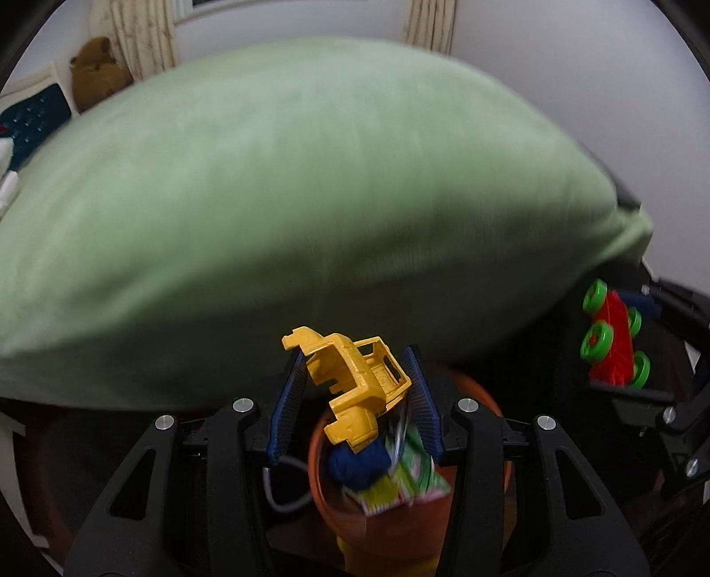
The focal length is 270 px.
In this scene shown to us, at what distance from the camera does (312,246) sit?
13.1 cm

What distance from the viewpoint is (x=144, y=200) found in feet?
0.444

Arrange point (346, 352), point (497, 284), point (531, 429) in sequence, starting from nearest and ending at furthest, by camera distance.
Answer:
point (531, 429) < point (346, 352) < point (497, 284)

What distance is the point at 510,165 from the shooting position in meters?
0.168

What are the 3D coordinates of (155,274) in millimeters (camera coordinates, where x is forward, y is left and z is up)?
(115, 104, 8)

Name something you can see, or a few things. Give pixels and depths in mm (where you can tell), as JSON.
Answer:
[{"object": "grey cable", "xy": [268, 488]}, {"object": "orange bin", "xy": [390, 520]}, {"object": "chassis", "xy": [615, 342]}, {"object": "yellow toy truck cab", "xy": [355, 387]}, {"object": "green cover", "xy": [288, 191], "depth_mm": 139}]

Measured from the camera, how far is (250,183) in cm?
14.1

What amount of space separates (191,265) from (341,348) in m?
0.084

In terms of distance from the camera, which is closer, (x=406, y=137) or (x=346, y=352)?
(x=346, y=352)

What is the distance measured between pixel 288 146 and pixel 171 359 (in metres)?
0.164

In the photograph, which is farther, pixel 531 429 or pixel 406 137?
pixel 406 137

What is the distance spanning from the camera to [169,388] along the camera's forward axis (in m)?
0.182

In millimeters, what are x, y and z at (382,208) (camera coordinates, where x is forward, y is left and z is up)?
(137, -14, 42)

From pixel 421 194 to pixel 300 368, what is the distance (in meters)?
0.109

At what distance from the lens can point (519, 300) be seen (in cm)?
22.2

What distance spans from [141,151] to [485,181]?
280 millimetres

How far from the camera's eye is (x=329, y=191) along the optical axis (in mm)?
139

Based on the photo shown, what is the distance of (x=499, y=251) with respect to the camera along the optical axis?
169mm
